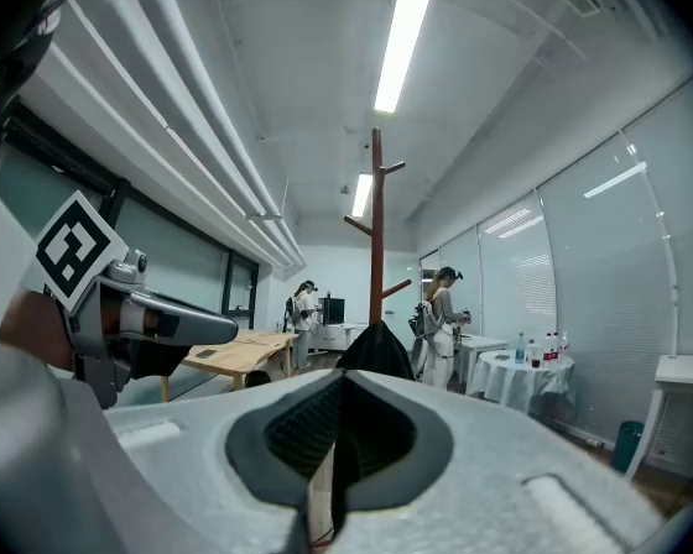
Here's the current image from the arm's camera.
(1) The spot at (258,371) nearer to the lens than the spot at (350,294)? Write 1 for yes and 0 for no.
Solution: 1
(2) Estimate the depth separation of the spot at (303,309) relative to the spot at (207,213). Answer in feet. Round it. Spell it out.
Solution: Five feet.
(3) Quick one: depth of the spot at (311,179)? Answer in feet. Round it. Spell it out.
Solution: Ten feet.
